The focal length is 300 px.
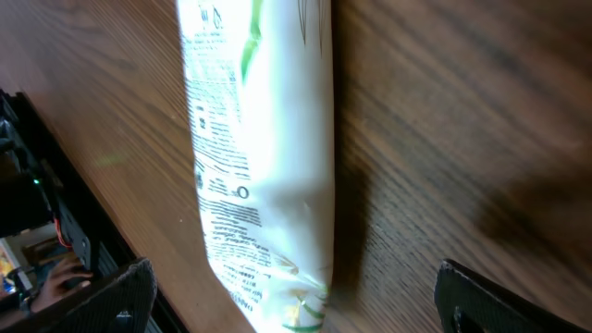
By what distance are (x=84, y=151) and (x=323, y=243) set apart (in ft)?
1.025

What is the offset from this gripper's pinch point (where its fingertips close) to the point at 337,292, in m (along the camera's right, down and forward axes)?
(0.023, 0.031, 0.059)

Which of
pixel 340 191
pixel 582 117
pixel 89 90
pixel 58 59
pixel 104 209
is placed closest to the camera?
pixel 582 117

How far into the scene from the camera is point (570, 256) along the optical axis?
90mm

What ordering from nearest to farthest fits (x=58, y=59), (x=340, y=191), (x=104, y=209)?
(x=340, y=191) → (x=58, y=59) → (x=104, y=209)

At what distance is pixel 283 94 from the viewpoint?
10.6 centimetres

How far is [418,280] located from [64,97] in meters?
0.368

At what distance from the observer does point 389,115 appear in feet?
0.365

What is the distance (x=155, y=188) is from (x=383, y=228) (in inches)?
7.47

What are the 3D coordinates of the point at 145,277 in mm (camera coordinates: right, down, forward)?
(-45, 34, 90)

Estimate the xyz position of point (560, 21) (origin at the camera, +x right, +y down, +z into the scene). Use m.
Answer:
(0.070, -0.037, 0.078)

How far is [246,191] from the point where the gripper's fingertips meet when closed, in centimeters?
4.1

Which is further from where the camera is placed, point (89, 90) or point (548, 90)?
point (89, 90)

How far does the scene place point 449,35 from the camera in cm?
9.3

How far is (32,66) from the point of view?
34.2 cm

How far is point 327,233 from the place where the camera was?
0.407 feet

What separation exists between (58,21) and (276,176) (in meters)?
0.285

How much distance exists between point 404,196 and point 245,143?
0.215 feet

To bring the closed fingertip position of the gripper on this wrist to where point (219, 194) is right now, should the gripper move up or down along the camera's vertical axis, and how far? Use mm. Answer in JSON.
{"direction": "up", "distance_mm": 22}

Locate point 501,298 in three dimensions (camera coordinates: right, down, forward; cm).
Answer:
(4.7, 3.0, 6.7)

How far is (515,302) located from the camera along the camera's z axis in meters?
0.066

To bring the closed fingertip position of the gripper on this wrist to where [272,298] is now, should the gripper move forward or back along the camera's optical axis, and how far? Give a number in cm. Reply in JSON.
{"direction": "forward", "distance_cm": 3.7}

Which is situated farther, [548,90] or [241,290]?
[241,290]

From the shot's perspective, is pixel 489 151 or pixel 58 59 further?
pixel 58 59

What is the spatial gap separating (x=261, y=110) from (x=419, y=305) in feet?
0.342

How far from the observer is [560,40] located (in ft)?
0.258

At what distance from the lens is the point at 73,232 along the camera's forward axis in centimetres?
33.9
